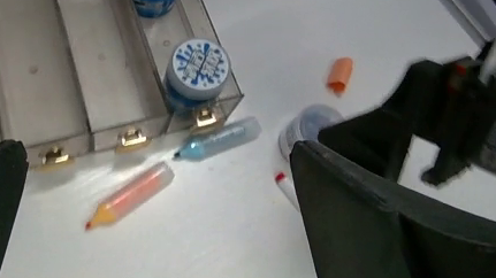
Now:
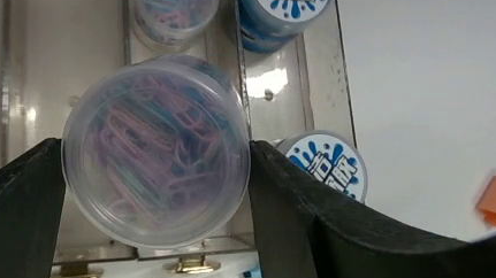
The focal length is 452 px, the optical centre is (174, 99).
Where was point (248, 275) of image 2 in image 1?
[177, 154]
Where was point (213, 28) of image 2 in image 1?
[119, 7]
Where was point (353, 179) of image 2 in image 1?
[220, 61]
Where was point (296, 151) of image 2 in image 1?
[180, 51]
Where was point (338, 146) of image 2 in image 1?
[206, 44]
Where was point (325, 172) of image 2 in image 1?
[201, 61]
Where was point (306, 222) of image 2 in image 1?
on the gripper
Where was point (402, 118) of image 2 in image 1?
[261, 39]
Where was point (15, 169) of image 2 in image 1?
on the gripper
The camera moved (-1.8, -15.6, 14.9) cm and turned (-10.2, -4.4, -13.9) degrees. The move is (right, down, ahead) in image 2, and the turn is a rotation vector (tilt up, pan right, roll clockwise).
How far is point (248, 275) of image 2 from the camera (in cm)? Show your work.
Match in image 1: (177, 154)
Lens distortion: small
Without the rotation = (177, 154) rotated by (10.2, 4.4, 13.9) degrees = (208, 77)
Shift in y = 77 - 275 = -198 px
Pixels from centre = 77 - 99 = -22 px
Depth = (focal length * move down - pixels from centre * move ahead) / shift = (452 * (-15.6) - (-22) * 14.9) / (-198) = (-7051.2 - (-327.8)) / (-198) = -6723.4 / (-198) = 34.0 cm
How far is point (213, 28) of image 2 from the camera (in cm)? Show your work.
Match in image 1: (119, 7)
Lens distortion: small
Without the rotation = (119, 7) rotated by (10.2, 4.4, 13.9) degrees = (187, -87)
Shift in y = -87 - 28 = -115 px
Pixels from centre = -87 - 99 = -186 px
Depth = (focal length * move down - pixels from centre * move ahead) / shift = (452 * (-15.6) - (-186) * 14.9) / (-115) = (-7051.2 - (-2771.4)) / (-115) = -4279.8 / (-115) = 37.2 cm
